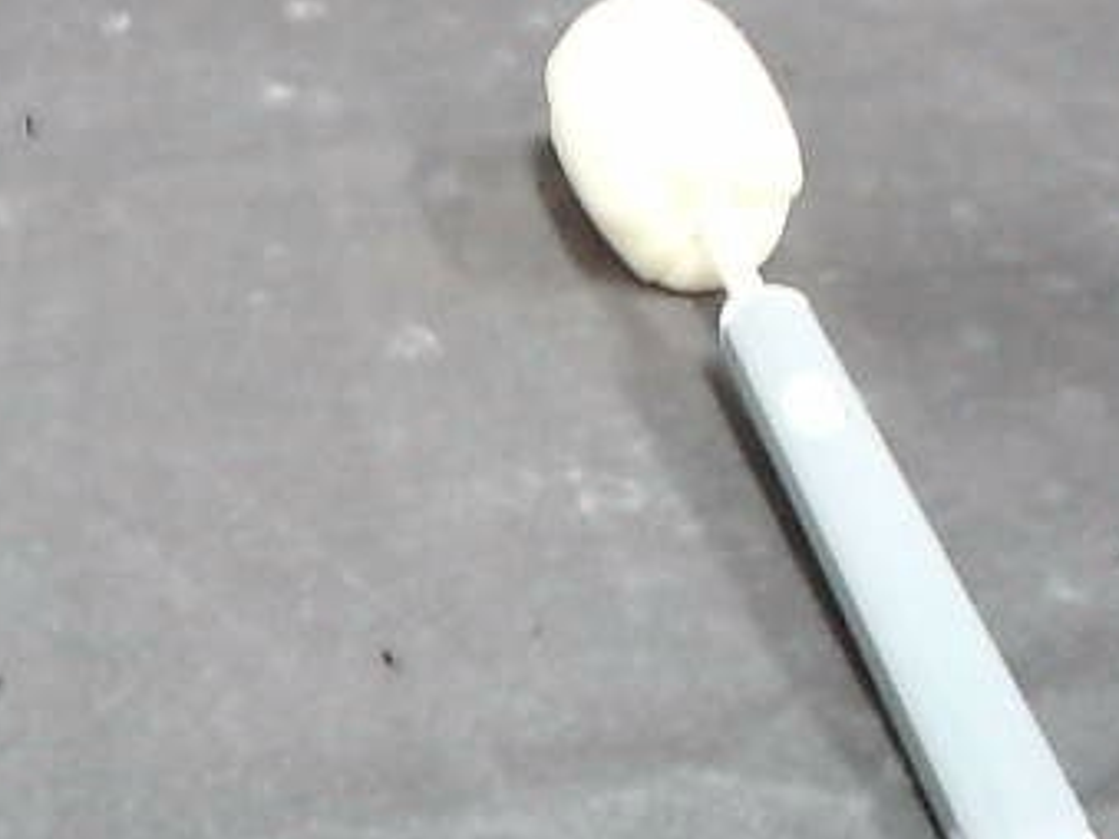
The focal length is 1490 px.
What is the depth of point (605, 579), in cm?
29.3
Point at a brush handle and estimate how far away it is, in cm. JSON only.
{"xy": [1018, 830], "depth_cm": 22.9}
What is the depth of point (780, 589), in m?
0.29
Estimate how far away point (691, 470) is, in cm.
31.9
